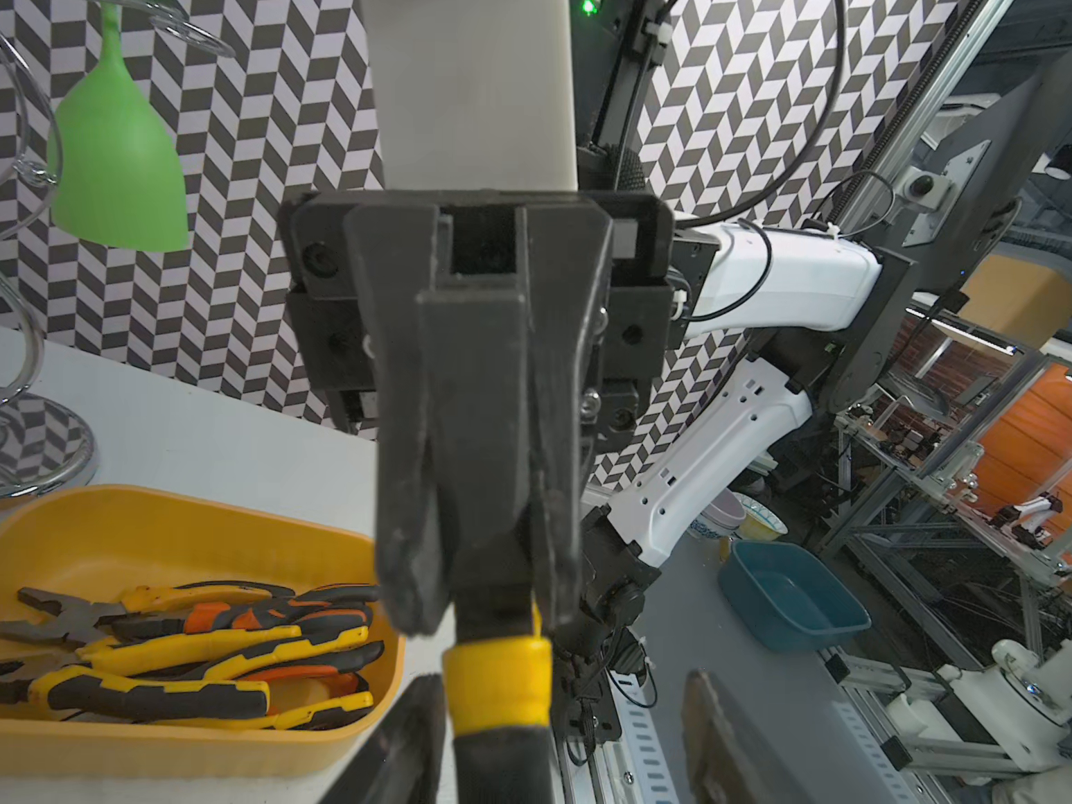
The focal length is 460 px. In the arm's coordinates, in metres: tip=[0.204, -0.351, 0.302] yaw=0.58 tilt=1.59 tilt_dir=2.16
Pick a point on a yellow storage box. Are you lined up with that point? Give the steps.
Yellow storage box: pixel (125, 521)
Going straight down, the gripper lands: below the image
Gap right in the image ≈ -0.234 m
Gap up in the image ≈ 0.223 m
Image right, in the arm's axes = (cos(yaw), sin(yaw)) = (cos(0.58), sin(0.58)) = (0.836, 0.548)
Image up, in the arm's axes = (-sin(yaw), cos(yaw)) = (-0.548, 0.836)
Move = gap right * image right + gap up * image up = -0.234 * (0.836, 0.548) + 0.223 * (-0.548, 0.836) = (-0.318, 0.058) m
New position = tip + move = (0.204, -0.351) + (-0.318, 0.058) = (-0.114, -0.293) m
Distance to move = sqrt((-0.318)^2 + 0.058^2) = 0.323 m
Lined up (within 0.02 m)? 0.323 >= 0.02, so no
